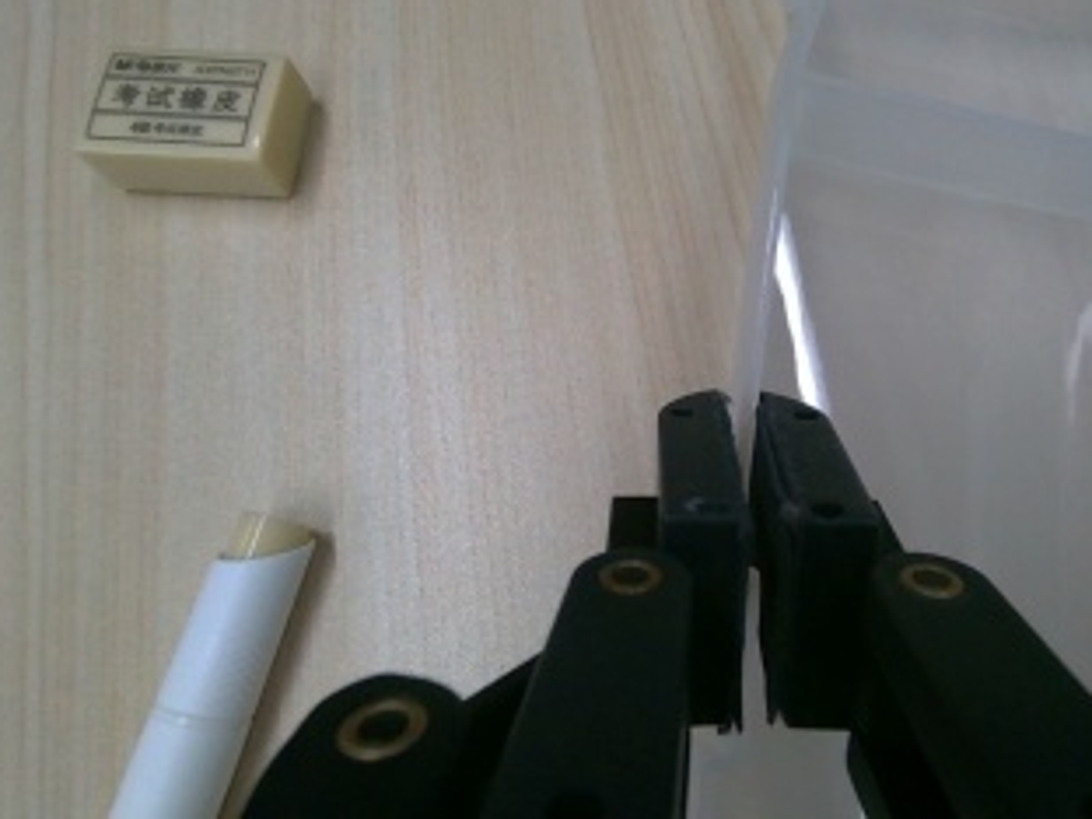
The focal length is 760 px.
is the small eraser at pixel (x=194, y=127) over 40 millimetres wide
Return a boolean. False
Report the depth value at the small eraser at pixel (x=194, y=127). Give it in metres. 0.129 metres
